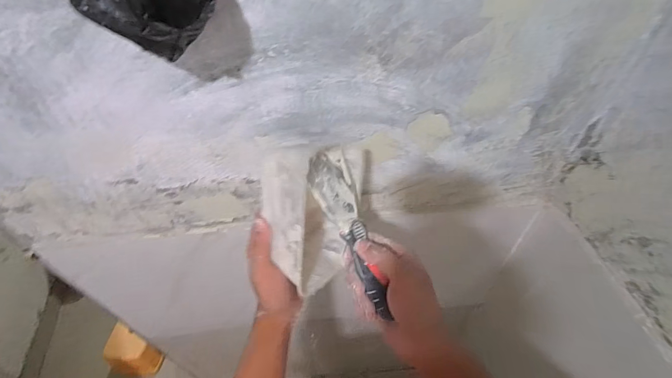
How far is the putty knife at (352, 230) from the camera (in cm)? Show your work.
Opposite edges: (323, 151), (378, 316)
Physical size across the line of sight ~ 18.7 cm
Apparent size = sqrt((378 - 323)**2 + (316 - 151)**2) = 174 px
Focal length ~ 340 px
Depth = focal length * physical size / apparent size = 340 * 18.7 / 174 = 36.5 cm
